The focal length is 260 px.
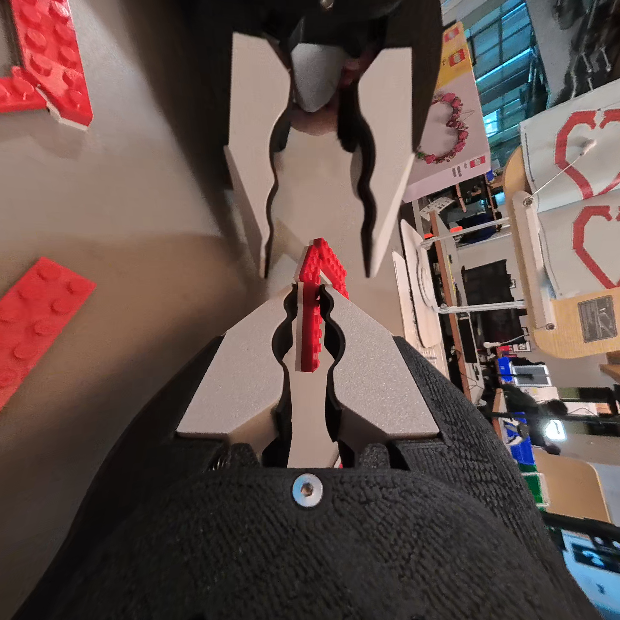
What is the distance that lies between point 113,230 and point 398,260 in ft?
1.210

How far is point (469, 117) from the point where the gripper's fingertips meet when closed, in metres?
0.449

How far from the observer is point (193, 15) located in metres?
0.156

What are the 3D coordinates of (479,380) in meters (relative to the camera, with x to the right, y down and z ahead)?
(1.160, 0.482, 1.779)

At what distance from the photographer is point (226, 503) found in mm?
48

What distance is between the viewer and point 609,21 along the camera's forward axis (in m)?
4.068

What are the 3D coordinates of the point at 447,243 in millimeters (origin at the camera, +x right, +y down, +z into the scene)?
(917, -444, 1740)

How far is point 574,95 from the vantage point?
4627mm

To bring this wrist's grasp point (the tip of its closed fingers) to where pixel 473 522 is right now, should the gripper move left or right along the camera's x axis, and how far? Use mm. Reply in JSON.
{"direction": "right", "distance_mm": 29}

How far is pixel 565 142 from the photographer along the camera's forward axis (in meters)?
0.330

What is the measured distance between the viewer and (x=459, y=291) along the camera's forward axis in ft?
6.052

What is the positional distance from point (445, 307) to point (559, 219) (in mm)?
211

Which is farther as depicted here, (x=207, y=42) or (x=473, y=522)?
(x=207, y=42)

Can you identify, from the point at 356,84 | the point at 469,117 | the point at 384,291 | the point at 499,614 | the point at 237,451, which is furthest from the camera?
the point at 469,117

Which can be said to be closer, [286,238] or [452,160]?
[286,238]

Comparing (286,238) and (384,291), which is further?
(384,291)

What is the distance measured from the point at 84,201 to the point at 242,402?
0.320 ft

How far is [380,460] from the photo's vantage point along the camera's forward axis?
58mm

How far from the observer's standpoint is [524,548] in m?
0.046

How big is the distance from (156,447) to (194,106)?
17.2 cm

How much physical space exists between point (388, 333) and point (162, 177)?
0.126 meters

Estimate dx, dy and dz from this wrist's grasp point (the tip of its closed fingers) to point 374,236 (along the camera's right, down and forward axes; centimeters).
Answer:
(3.4, -2.4, -2.0)

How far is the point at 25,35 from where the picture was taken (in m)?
0.085

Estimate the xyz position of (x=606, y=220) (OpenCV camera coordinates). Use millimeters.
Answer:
(384, -116, 337)

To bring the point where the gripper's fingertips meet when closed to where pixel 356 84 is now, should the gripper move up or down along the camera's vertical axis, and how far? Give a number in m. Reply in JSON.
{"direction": "up", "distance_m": 0.085}

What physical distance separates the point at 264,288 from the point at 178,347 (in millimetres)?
66

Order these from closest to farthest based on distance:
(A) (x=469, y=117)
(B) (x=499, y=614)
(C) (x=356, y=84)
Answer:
(B) (x=499, y=614)
(C) (x=356, y=84)
(A) (x=469, y=117)
